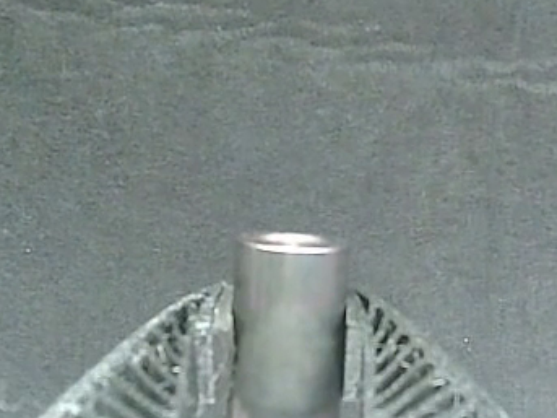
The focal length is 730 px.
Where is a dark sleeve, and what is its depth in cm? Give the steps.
Pixel: (284, 352)
Edges: (236, 352), (343, 355)
Span in the image = sqrt((343 - 236)**2 + (355 - 352)**2) = 107 px
Real span ~ 1.9 cm
Distance = focal length * real span / span in the image = 730 * 1.9 / 107 = 13.0 cm
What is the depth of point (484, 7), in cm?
26.8
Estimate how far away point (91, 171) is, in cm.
26.1
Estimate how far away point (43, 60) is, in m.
0.256
